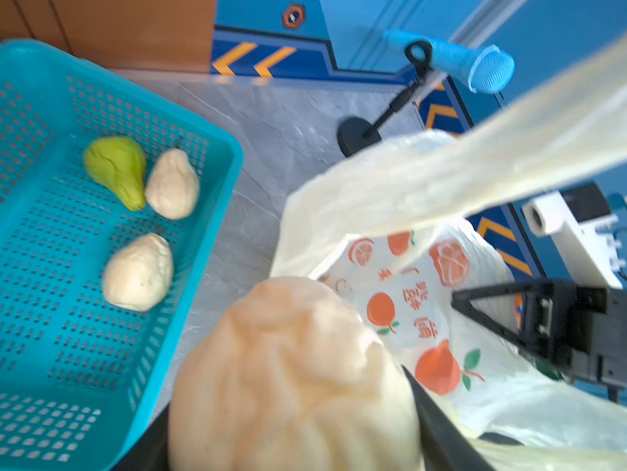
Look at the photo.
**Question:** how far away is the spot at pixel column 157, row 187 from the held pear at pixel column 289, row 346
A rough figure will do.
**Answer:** 0.33m

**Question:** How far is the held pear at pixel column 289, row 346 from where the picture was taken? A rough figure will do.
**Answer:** 0.07m

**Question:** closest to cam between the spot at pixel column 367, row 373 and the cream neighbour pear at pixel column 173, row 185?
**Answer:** the spot at pixel column 367, row 373

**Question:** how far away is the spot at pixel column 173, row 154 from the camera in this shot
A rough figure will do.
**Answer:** 0.33m

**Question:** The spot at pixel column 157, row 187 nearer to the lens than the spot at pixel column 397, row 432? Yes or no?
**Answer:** no

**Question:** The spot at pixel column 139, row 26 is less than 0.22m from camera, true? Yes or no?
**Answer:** no

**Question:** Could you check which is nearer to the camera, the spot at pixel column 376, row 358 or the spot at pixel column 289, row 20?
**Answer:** the spot at pixel column 376, row 358

